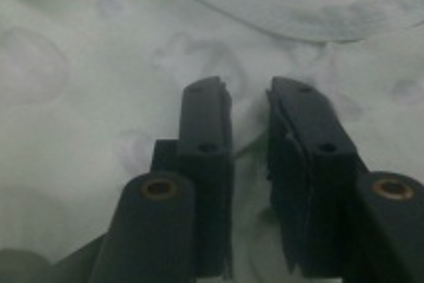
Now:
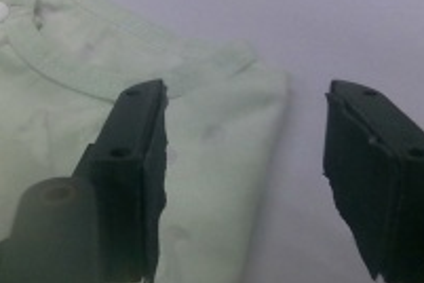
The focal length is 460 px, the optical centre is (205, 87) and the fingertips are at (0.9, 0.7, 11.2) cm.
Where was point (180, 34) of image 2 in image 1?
out of view
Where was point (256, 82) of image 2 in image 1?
out of view
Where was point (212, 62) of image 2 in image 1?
[395, 3]
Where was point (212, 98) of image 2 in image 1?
[401, 46]
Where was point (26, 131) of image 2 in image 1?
[165, 56]
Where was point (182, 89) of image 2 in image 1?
[364, 31]
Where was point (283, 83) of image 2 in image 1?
out of view
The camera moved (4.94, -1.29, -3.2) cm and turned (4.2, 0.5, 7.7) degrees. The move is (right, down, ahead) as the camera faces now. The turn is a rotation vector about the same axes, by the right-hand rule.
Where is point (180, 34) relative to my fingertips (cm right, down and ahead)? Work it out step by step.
In image 1: out of view, so can't triangulate
Estimated depth: about 18.1 cm
Right of the camera = (x - centre x) * depth / focal length = (180 - 205) * 18.1 / 460 = -1.0 cm
Down from the camera = (y - centre y) * depth / focal length = (34 - 87) * 18.1 / 460 = -2.1 cm
Offset = (right, down, depth) - fingertips = (-1.0, -2.1, 18.1) - (0.9, 0.7, 11.2) = (-1.9, -2.8, 6.9) cm
Between the fingers? no
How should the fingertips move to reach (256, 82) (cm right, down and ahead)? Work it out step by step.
In image 1: out of view, so can't triangulate
Estimated depth: about 16.5 cm
Right of the camera = (x - centre x) * depth / focal length = (256 - 205) * 16.5 / 460 = 1.8 cm
Down from the camera = (y - centre y) * depth / focal length = (82 - 87) * 16.5 / 460 = -0.2 cm
Offset = (right, down, depth) - fingertips = (1.8, -0.2, 16.5) - (0.9, 0.7, 11.2) = (0.9, -0.9, 5.3) cm
Between the fingers? no
